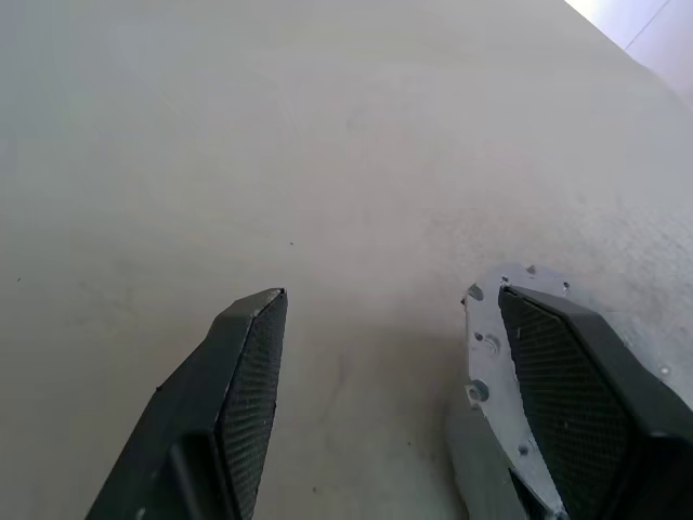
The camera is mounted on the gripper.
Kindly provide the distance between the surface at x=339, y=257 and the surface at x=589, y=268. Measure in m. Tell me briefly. That's roughly 0.145 metres.
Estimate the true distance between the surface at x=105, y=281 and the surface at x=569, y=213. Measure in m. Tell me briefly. Best guess: 0.249 metres.
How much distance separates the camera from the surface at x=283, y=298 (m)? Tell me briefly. It's about 0.100 metres away.
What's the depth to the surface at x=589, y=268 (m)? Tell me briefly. 0.233 metres from the camera.
